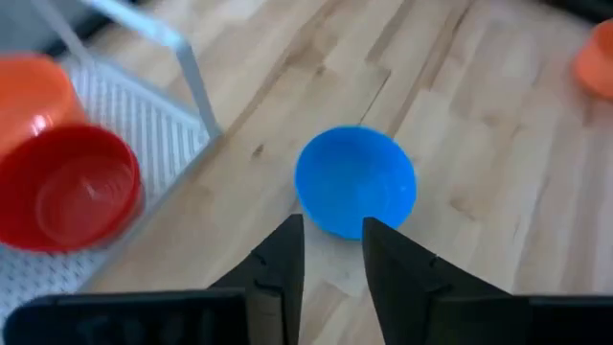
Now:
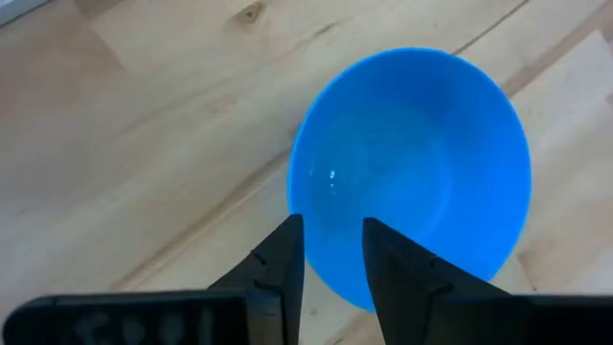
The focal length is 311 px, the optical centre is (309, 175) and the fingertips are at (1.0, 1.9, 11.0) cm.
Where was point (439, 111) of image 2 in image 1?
[361, 153]
